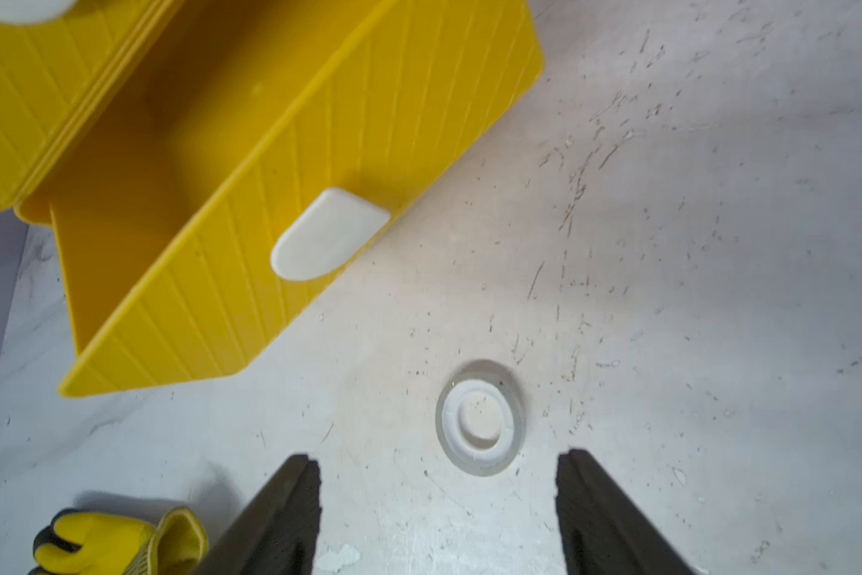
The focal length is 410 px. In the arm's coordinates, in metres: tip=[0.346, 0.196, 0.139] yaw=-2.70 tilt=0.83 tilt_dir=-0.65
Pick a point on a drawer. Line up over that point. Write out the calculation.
Drawer: at (345, 53)
Spot straight below the gripper: (547, 411)
Error right in the picture ≈ -0.010 m
Error up in the picture ≈ 0.090 m
Picture right, in the arm's axes = (cos(yaw), sin(yaw)) = (cos(-2.70), sin(-2.70)) = (-0.904, -0.427)
Picture up, in the arm's axes = (-sin(yaw), cos(yaw)) = (0.427, -0.904)
Move = error right * picture right + error up * picture up = -0.010 * (-0.904, -0.427) + 0.090 * (0.427, -0.904) = (0.047, -0.077) m
New position = tip + move = (0.346, 0.196) + (0.047, -0.077) = (0.393, 0.119) m
Length of the move = sqrt(0.047^2 + (-0.077)^2) = 0.090 m
Lined up to begin with (within 0.02 m)? 0.090 >= 0.02, so no
